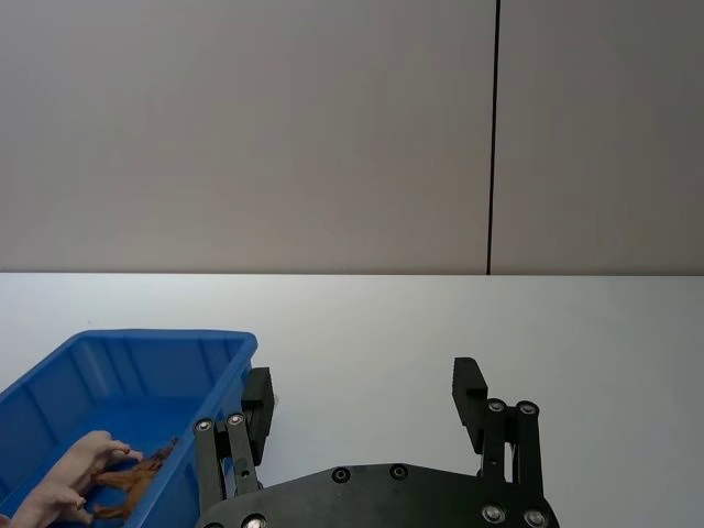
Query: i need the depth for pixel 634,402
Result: 14.0 inches
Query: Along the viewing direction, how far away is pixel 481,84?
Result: 18.8 inches
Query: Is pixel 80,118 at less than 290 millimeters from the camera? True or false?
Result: false
